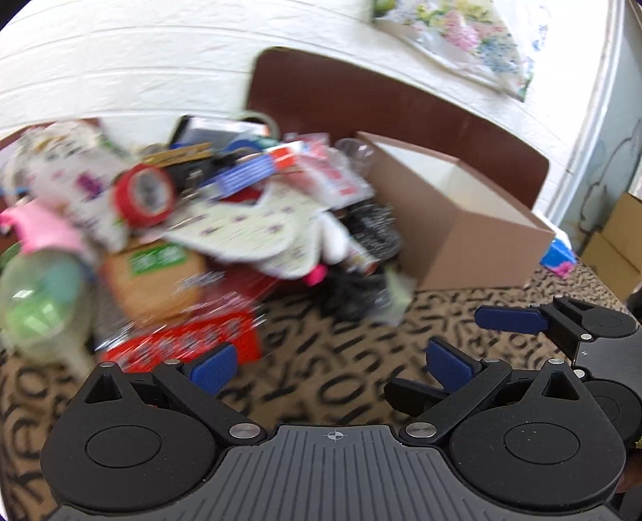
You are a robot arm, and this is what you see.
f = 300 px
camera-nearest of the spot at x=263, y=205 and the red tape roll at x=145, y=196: The red tape roll at x=145, y=196.
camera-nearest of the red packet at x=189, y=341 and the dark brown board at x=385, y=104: The red packet.
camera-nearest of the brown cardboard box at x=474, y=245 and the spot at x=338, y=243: The spot at x=338, y=243.
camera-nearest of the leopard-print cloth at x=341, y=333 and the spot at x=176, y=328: The spot at x=176, y=328.
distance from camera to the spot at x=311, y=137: 43 cm.
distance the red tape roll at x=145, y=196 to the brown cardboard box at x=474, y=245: 35 cm.
